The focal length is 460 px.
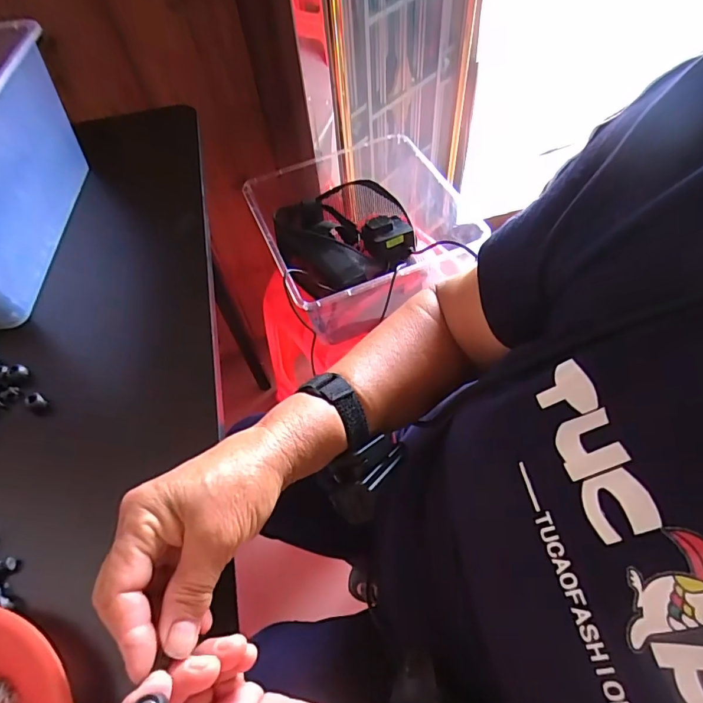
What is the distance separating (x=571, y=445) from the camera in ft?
0.67

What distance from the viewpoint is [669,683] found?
0.16 metres

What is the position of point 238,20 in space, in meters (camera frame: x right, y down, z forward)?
(-0.160, -0.471, 0.669)

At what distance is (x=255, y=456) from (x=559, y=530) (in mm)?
166

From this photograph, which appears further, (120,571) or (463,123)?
(463,123)

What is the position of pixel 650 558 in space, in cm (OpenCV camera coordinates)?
(11.6, 8.0, 17.8)

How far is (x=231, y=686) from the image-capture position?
0.26 meters

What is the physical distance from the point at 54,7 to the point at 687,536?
801mm

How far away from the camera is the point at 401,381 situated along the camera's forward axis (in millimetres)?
349

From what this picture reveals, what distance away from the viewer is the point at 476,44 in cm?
100.8

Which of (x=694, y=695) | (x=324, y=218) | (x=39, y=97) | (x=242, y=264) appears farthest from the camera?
(x=242, y=264)

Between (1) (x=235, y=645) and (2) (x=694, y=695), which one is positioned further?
(1) (x=235, y=645)

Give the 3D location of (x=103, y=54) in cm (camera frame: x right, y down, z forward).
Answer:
(-33.1, -39.7, 63.0)

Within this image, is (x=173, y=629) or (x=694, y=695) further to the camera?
(x=173, y=629)

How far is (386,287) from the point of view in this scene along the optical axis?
2.106 feet

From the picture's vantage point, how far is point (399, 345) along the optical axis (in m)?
0.36

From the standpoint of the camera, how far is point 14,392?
0.40m

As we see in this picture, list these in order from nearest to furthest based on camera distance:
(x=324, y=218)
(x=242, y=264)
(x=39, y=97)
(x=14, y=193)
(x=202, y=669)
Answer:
1. (x=202, y=669)
2. (x=14, y=193)
3. (x=39, y=97)
4. (x=324, y=218)
5. (x=242, y=264)

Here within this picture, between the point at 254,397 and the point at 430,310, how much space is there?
0.95m

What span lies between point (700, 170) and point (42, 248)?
1.766ft

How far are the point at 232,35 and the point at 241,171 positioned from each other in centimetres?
21.5

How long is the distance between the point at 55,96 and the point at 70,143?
0.158ft

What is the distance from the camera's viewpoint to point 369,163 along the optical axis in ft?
2.80
